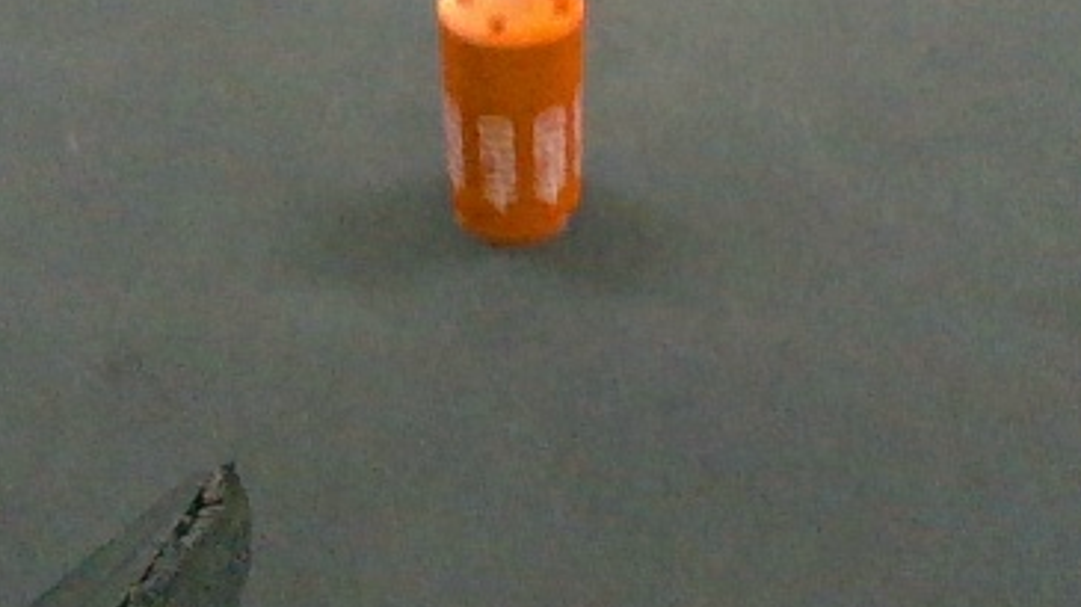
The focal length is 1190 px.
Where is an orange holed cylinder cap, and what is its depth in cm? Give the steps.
Position in the image: (507, 13)
Edge pixels: (446, 106), (582, 96)
Size in pixels = sqrt((582 - 446)^2 + (106 - 96)^2) = 136 px
Real size ≈ 4.2 cm
Depth = focal length * real size / size in pixels = 1190 * 4.2 / 136 = 36.8 cm
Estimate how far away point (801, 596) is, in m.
0.29
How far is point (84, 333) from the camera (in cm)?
35.0
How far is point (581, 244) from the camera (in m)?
0.39
